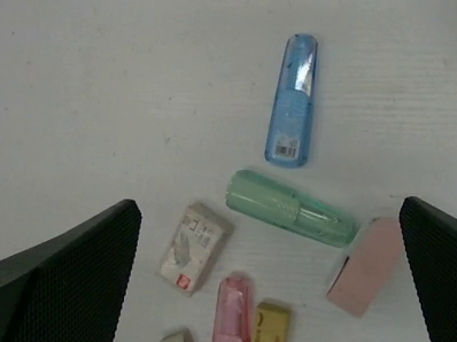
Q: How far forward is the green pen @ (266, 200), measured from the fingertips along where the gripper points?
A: Approx. 74 mm.
